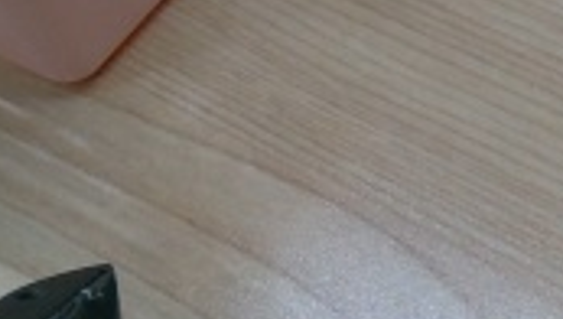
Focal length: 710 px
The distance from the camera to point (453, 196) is 10.7 cm.
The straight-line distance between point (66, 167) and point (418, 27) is 6.3 cm.
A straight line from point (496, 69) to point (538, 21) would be 1.3 cm long.
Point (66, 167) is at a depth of 12.1 cm.
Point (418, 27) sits 12.5 cm from the camera.
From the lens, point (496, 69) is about 11.8 cm away.
